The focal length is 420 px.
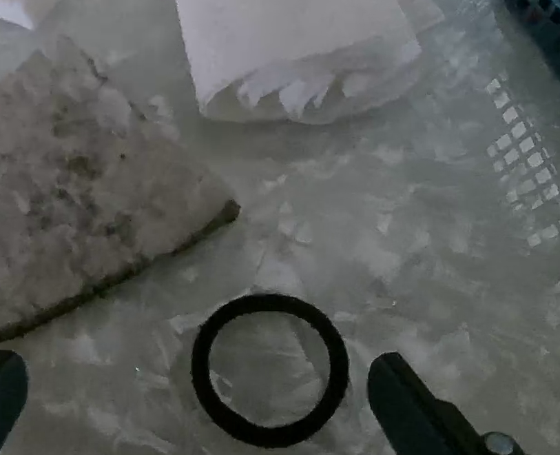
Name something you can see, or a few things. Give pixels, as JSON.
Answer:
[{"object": "black ring", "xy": [271, 435]}]

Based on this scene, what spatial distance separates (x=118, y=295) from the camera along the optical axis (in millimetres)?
120

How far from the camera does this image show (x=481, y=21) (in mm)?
203

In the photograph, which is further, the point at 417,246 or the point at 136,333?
the point at 417,246

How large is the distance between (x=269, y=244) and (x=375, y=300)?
0.040 metres

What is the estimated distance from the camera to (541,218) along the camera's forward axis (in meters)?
0.166

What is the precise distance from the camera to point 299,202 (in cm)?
14.2

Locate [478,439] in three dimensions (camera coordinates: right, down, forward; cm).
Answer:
(4.3, 4.2, 7.3)

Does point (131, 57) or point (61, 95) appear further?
point (131, 57)

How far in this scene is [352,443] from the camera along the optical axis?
4.79 inches

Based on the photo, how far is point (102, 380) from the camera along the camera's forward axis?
111 mm

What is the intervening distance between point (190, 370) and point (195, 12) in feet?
0.407

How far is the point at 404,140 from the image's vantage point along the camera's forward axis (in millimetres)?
160

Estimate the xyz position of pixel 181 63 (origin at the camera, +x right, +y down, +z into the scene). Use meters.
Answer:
(-0.036, -0.063, 0.151)

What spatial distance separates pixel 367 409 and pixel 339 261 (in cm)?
4.9

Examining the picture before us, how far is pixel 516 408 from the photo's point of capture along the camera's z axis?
137 millimetres

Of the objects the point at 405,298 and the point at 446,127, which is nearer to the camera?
the point at 405,298

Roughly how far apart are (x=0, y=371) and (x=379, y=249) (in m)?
0.121
